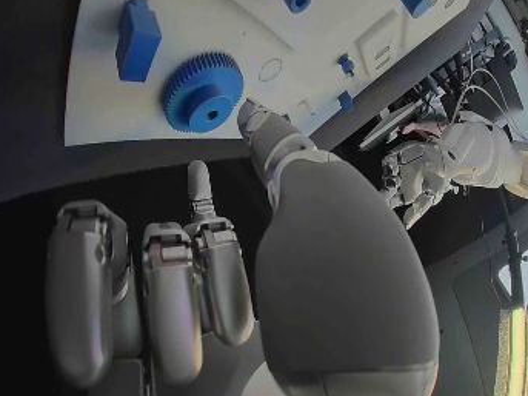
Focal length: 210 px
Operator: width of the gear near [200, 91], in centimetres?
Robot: 5.6 centimetres
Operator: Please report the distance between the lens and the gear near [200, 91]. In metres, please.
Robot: 0.124 metres
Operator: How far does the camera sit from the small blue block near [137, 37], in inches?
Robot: 2.4 inches
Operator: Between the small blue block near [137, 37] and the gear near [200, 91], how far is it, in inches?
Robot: 2.5 inches
